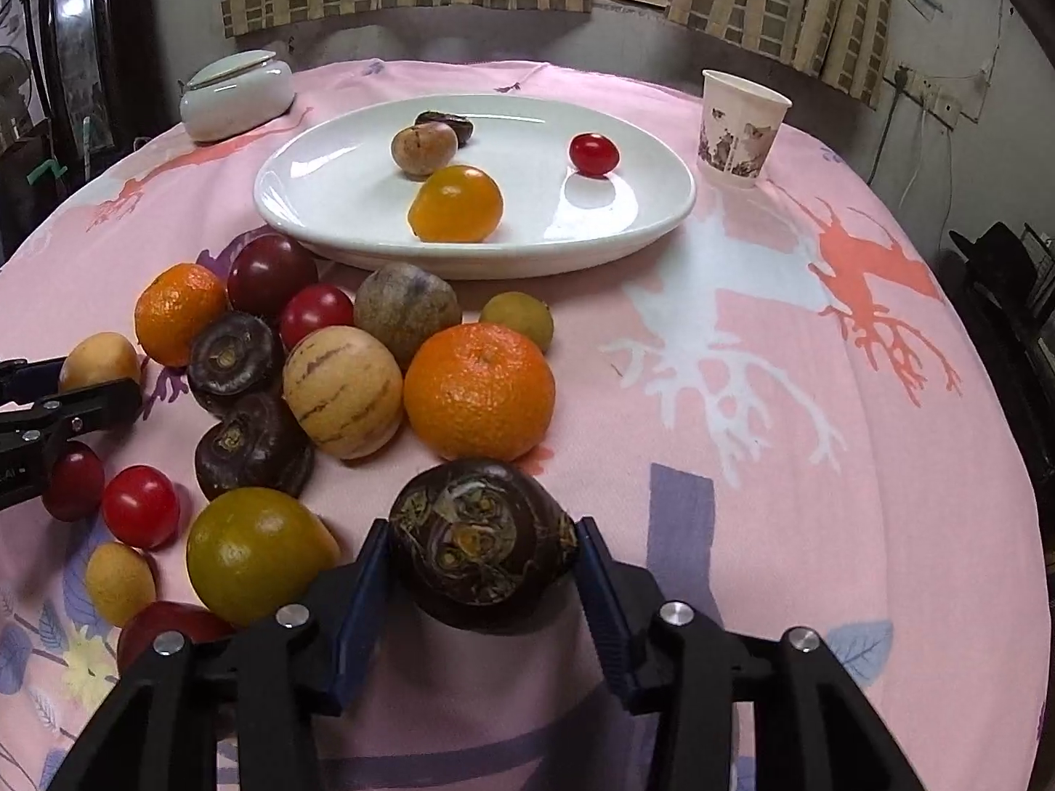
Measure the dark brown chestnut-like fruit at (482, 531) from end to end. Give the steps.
True span ≈ 4.2 cm
Edge pixels: (420, 606), (529, 476)
Span in pixels = sqrt((529 - 420)^2 + (606 - 476)^2) = 170 px
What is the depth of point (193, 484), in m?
0.135
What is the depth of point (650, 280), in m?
0.199
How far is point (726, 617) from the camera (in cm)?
11.1
